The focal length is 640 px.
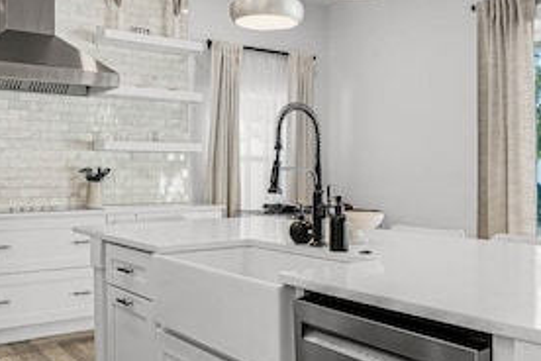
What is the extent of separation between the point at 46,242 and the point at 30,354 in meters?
0.75

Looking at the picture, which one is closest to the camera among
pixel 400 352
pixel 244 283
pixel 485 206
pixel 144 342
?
pixel 400 352

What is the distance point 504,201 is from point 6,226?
348cm

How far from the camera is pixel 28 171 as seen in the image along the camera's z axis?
5012 millimetres

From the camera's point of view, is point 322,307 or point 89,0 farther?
point 89,0

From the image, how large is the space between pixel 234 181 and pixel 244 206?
350mm

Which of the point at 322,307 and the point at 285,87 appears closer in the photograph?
the point at 322,307

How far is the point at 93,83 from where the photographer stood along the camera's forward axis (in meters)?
4.62

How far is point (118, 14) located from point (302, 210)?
344cm

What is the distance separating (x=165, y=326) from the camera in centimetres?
232

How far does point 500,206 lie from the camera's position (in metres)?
4.60

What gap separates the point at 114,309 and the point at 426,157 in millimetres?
3405

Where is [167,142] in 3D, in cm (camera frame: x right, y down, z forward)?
(-89, -33, 559)

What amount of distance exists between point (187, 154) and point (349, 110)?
1687mm

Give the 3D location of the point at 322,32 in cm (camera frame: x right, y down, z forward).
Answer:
(55, -155, 660)

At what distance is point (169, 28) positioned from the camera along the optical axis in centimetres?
567

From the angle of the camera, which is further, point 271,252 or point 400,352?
point 271,252

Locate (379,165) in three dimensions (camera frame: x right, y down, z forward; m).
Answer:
(1.04, -0.14, 5.95)

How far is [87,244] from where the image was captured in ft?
15.1

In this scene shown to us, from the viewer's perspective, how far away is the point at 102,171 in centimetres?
516

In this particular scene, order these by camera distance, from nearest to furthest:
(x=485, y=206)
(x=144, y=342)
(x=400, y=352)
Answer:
1. (x=400, y=352)
2. (x=144, y=342)
3. (x=485, y=206)

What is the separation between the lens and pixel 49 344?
4.41m

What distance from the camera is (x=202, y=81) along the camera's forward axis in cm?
589
